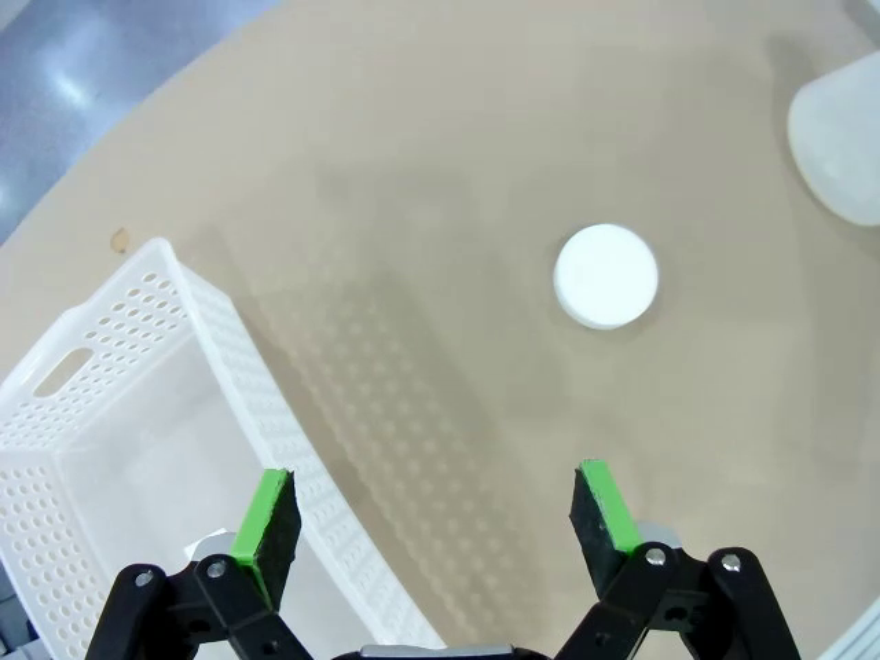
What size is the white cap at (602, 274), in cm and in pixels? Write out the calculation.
Physical size ≈ 5.2 cm
Opposite edges: (568, 240), (641, 313)
Size in the image = √((641 - 568)² + (313 - 240)²) = 103 px
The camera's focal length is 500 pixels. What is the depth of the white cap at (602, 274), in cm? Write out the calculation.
Depth = focal length · physical size / size in the image = 500 · 5.2 / 103 = 25.2 cm
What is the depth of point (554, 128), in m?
0.266
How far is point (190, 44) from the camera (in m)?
1.356
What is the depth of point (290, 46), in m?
0.292
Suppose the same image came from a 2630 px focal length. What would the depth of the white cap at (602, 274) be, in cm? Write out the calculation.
Depth = focal length · physical size / size in the image = 2630 · 5.2 / 103 = 132.8 cm
